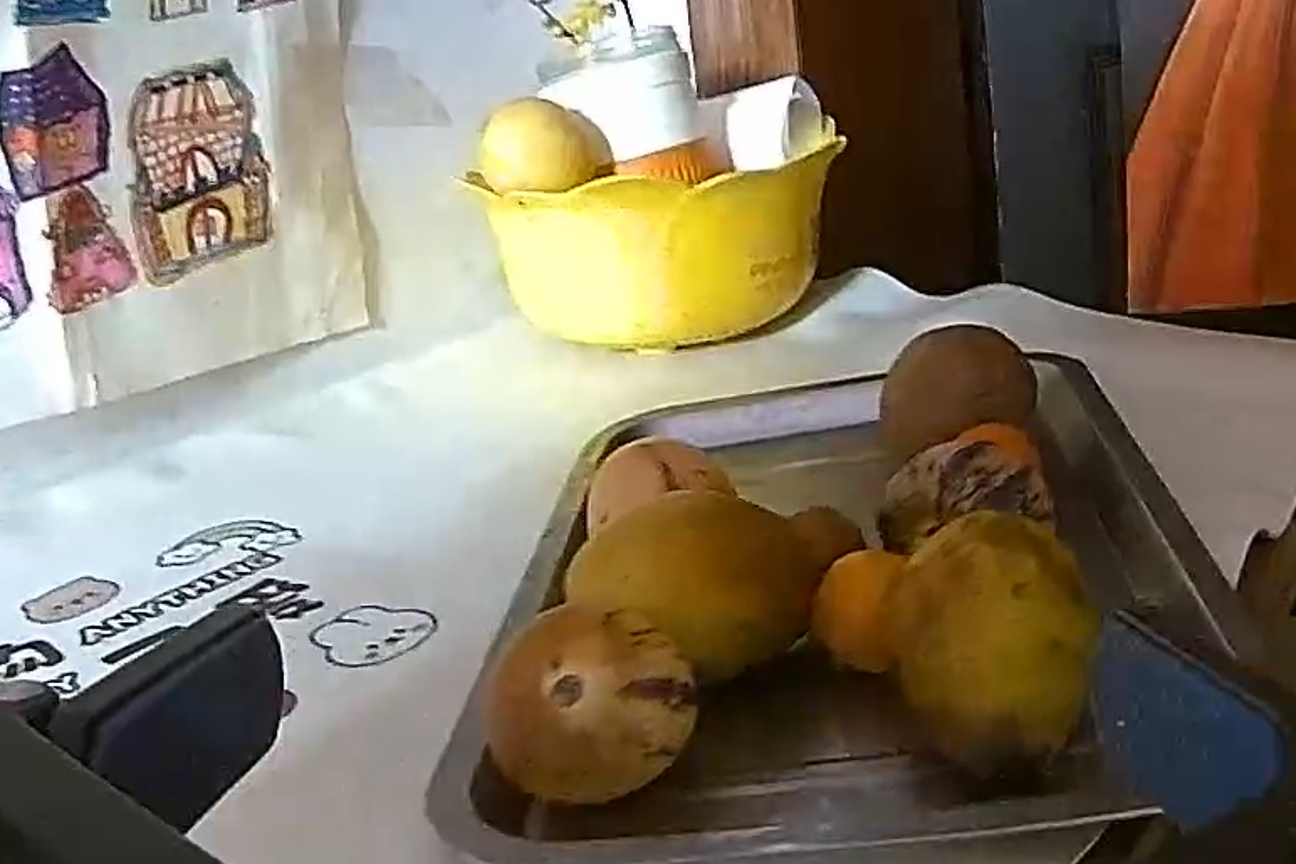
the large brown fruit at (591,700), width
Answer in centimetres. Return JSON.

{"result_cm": 5.1}

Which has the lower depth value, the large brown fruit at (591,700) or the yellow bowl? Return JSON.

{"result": "large brown fruit"}

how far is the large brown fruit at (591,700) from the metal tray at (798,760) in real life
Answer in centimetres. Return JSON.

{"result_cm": 5.6}

